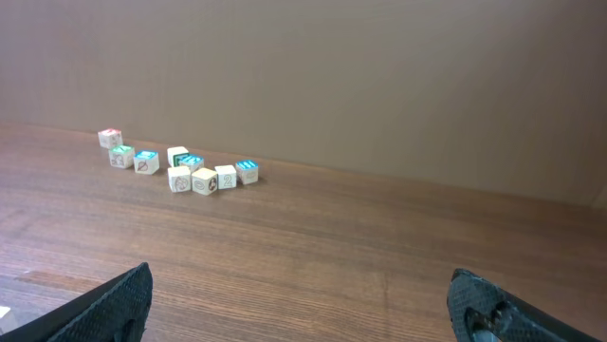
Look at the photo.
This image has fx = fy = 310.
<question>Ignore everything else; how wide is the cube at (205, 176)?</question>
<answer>0.038 m</answer>
